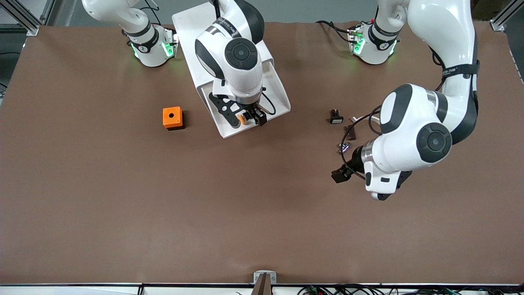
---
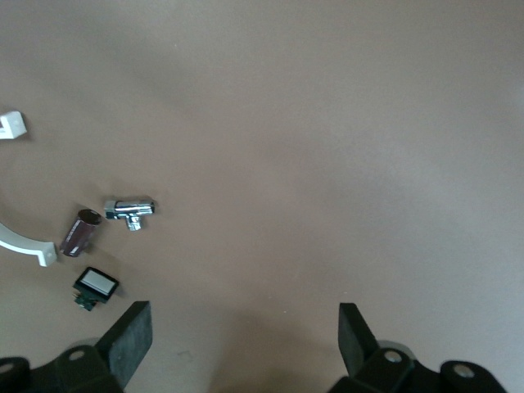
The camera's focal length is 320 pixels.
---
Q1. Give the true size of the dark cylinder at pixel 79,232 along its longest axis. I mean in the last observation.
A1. 6.7 cm.

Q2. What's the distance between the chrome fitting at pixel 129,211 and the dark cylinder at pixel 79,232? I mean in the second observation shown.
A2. 7.2 cm.

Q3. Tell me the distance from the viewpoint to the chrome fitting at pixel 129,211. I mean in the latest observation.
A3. 39.6 cm.

